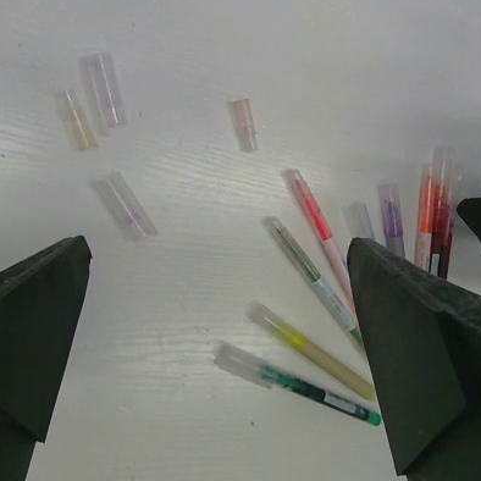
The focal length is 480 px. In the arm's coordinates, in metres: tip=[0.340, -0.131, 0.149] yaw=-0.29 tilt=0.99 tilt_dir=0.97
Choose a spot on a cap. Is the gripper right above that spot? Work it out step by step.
Cap: pixel (120, 200)
Where the gripper would land: (126, 230)
Gap right in the image: about -0.004 m
Gap up in the image: about 0.018 m
Image right, in the arm's axes = (cos(yaw), sin(yaw)) = (cos(-0.29), sin(-0.29)) = (0.958, -0.286)
Image up, in the arm's axes = (-sin(yaw), cos(yaw)) = (0.286, 0.958)
Move = gap right * image right + gap up * image up = -0.004 * (0.958, -0.286) + 0.018 * (0.286, 0.958) = (0.001, 0.018) m
Goal = tip + move = (0.340, -0.131) + (0.001, 0.018) = (0.341, -0.113) m
Distance to move = sqrt(0.001^2 + 0.018^2) = 0.018 m
Lined up (within 0.02 m)? 0.018 < 0.02, so yes
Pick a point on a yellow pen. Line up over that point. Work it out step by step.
Yellow pen: pixel (261, 315)
Where the gripper would land: (126, 230)
Gap right in the image: about 0.088 m
Gap up in the image: about -0.057 m
Image right, in the arm's axes = (cos(yaw), sin(yaw)) = (cos(-0.29), sin(-0.29)) = (0.958, -0.286)
Image up, in the arm's axes = (-sin(yaw), cos(yaw)) = (0.286, 0.958)
Move = gap right * image right + gap up * image up = 0.088 * (0.958, -0.286) + (-0.057) * (0.286, 0.958) = (0.068, -0.080) m
Goal = tip + move = (0.340, -0.131) + (0.068, -0.080) = (0.408, -0.211) m
Distance to move = sqrt(0.068^2 + (-0.080)^2) = 0.105 m
Lined up to begin with (within 0.02 m)? 0.105 >= 0.02, so no
